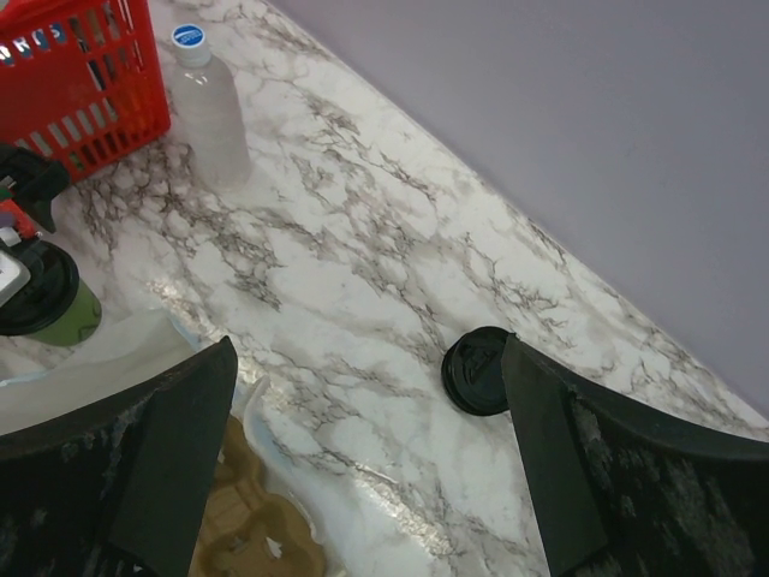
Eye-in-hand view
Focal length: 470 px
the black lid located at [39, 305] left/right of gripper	left
